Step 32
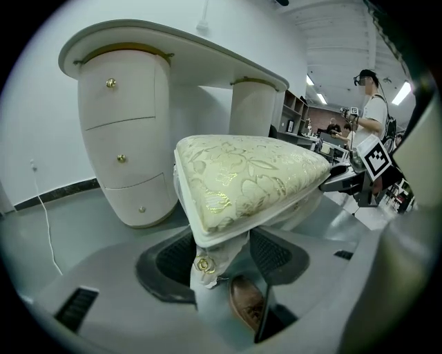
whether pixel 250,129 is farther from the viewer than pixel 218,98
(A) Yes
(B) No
B
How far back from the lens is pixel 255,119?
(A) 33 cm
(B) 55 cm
B
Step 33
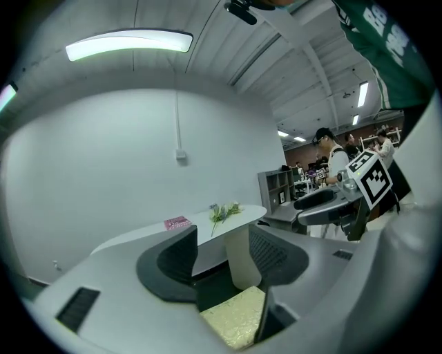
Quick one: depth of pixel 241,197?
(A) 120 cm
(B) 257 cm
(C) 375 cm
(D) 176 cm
A
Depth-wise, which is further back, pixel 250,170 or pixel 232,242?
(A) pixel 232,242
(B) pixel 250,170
B
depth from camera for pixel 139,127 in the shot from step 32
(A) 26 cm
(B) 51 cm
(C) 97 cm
A
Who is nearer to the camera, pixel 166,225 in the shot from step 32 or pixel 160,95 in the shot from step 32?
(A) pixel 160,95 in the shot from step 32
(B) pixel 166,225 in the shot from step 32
A
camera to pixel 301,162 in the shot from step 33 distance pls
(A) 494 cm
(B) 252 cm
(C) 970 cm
A
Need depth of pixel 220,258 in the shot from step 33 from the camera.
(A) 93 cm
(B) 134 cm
A
